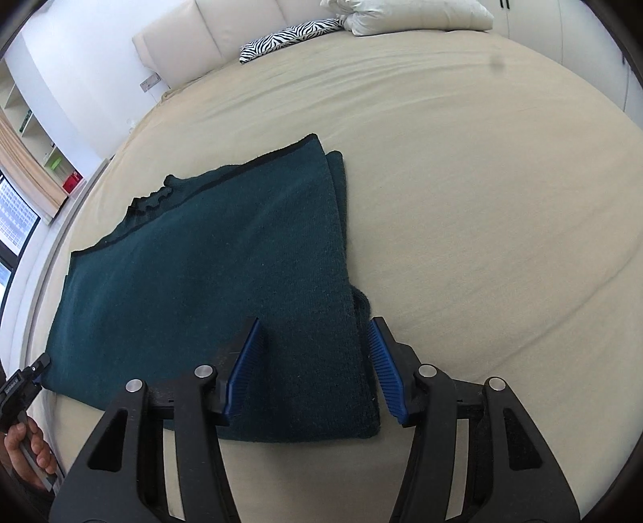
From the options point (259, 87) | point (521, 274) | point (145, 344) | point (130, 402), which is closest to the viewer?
point (130, 402)

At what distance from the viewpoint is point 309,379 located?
137 millimetres

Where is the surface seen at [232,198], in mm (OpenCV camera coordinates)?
(-89, -66, 245)

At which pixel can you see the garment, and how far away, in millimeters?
(209, 258), 211 millimeters

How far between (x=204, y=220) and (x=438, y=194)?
224 mm

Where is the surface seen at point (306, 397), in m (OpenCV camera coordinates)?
(-0.007, 0.079, 0.132)

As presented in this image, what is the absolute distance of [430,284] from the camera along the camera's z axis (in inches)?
6.00

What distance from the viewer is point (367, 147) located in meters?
0.241

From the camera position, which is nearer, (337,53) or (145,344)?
(145,344)

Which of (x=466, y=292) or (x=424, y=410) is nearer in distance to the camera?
(x=424, y=410)

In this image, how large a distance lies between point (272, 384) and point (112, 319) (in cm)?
22.7

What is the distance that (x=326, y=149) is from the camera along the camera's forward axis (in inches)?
10.23

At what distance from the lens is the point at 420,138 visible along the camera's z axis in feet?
0.746

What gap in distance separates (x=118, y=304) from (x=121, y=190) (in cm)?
46.2

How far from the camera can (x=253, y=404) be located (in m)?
0.138

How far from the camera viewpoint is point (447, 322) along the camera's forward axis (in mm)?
137

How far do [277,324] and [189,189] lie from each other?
24.1 cm

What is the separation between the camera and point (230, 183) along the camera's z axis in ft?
0.864
